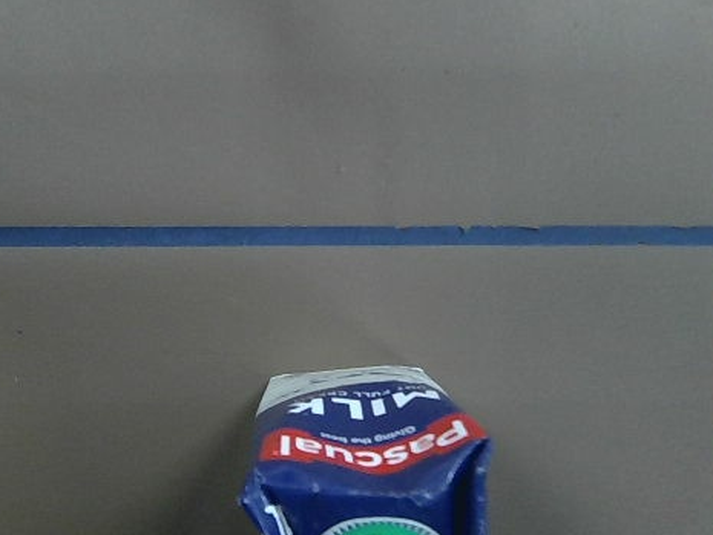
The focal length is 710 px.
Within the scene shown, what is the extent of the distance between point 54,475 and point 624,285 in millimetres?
295

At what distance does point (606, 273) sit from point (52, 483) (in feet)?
0.954

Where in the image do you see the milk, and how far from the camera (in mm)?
(373, 526), 164 mm

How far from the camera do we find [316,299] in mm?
351

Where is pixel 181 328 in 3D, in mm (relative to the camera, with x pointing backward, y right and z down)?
(-346, -86, 30)

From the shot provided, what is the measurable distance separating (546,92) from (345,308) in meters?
0.147

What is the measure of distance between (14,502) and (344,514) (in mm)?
244

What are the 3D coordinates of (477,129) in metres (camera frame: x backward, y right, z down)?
(-0.357, 0.060, -0.068)

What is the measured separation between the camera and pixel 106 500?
342 millimetres

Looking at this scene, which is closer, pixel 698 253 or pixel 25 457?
pixel 25 457

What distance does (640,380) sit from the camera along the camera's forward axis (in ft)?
1.180

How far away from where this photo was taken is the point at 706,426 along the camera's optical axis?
36.1cm

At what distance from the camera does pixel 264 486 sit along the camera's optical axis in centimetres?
16.6

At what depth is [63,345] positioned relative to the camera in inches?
13.49

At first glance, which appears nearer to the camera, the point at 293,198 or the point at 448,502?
the point at 448,502

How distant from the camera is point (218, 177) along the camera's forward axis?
34.9 centimetres

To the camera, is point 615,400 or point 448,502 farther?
point 615,400

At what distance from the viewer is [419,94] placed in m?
0.356
